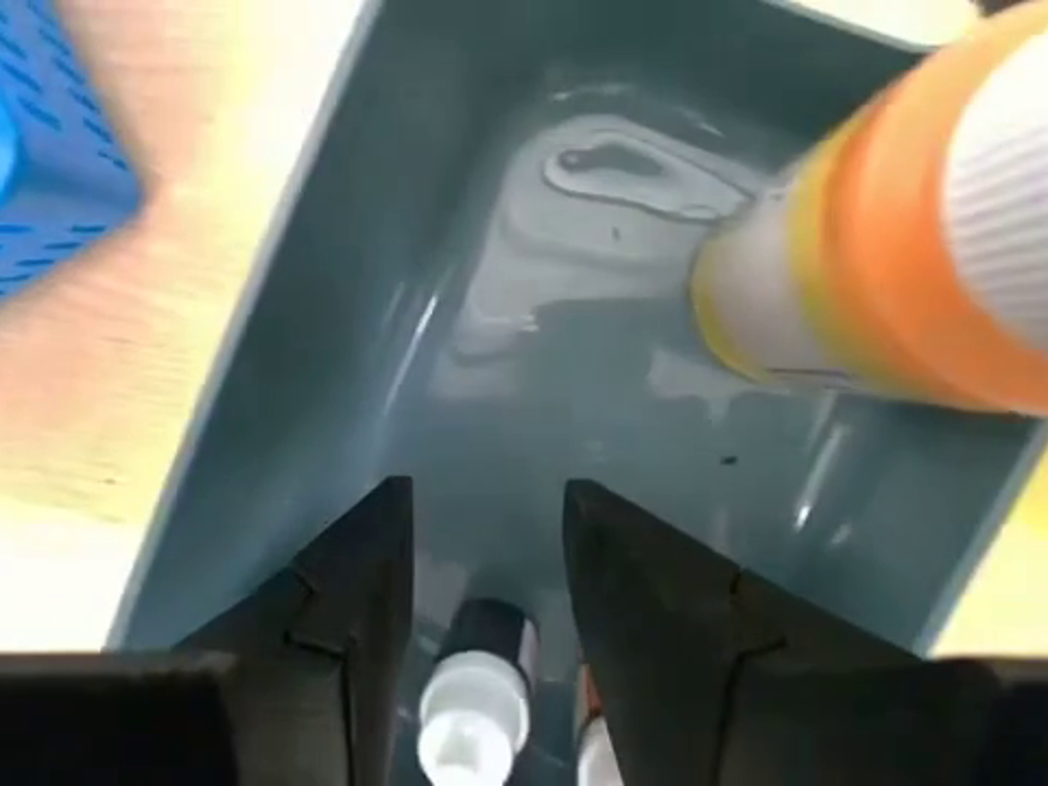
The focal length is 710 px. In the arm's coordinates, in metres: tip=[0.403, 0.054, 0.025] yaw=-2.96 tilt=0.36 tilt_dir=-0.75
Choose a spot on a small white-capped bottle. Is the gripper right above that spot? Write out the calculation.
Small white-capped bottle: pixel (477, 697)
Spot straight below the gripper: (520, 473)
Offset right in the image: about -0.003 m
Offset up in the image: about -0.029 m
Image right, in the arm's axes = (cos(yaw), sin(yaw)) = (cos(-2.96), sin(-2.96)) = (-0.984, -0.181)
Image up, in the arm's axes = (-sin(yaw), cos(yaw)) = (0.181, -0.984)
Move = offset right * image right + offset up * image up = -0.003 * (-0.984, -0.181) + (-0.029) * (0.181, -0.984) = (-0.002, 0.029) m
Target = tip + move = (0.403, 0.054) + (-0.002, 0.029) = (0.401, 0.083) m
Distance to move = sqrt((-0.002)^2 + 0.029^2) = 0.029 m
Lined up (within 0.02 m)? 0.029 >= 0.02, so no
